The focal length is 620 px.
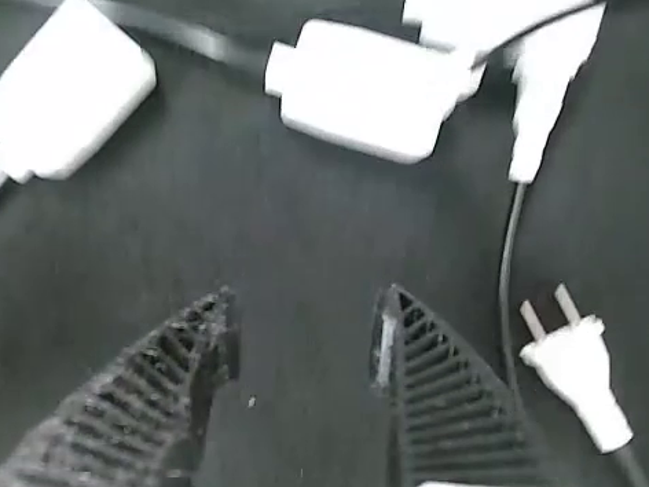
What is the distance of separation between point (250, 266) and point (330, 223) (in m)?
0.030

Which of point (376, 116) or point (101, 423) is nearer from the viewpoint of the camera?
point (101, 423)

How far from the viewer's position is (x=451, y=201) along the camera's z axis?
21.2 centimetres

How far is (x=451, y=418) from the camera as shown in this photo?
9.6cm

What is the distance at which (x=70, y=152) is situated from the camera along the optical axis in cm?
18.9

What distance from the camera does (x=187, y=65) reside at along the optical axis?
206 millimetres

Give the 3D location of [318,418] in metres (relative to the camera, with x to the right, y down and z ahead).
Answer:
(-0.002, 0.058, 0.209)

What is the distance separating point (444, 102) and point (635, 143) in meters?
0.072

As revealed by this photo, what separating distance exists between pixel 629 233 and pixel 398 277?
0.078 meters

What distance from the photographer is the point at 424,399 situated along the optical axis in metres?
0.100

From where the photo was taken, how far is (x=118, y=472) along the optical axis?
85mm

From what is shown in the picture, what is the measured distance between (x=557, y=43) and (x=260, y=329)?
0.418 feet

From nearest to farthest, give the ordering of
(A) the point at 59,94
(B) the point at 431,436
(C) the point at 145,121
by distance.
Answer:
(B) the point at 431,436 → (A) the point at 59,94 → (C) the point at 145,121

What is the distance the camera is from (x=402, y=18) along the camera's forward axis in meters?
0.210

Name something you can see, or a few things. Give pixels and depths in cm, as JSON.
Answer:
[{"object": "angled plug", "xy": [494, 2], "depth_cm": 18.6}, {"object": "loose two-prong plug", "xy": [575, 366], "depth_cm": 20.6}, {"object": "white socket", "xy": [68, 84], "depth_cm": 18.5}]

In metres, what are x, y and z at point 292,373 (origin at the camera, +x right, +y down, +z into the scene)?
(-0.011, 0.043, 0.208)

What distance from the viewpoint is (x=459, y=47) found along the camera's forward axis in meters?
0.195

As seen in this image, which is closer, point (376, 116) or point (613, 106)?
point (376, 116)
